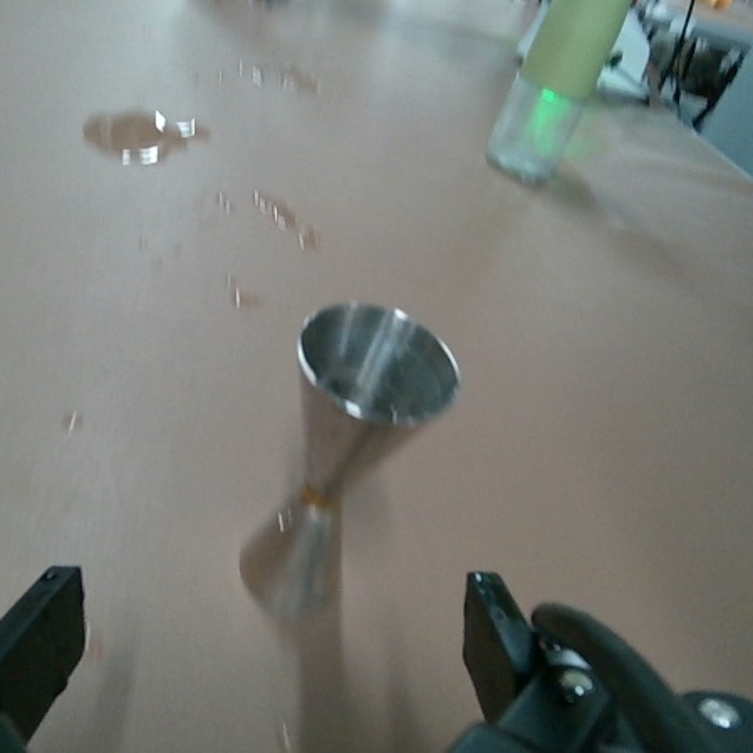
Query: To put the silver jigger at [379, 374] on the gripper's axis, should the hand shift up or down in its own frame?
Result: Move the gripper up.
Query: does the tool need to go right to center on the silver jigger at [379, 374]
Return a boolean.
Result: True
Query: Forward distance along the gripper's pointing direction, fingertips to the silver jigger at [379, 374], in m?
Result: I'd say 0.038 m.
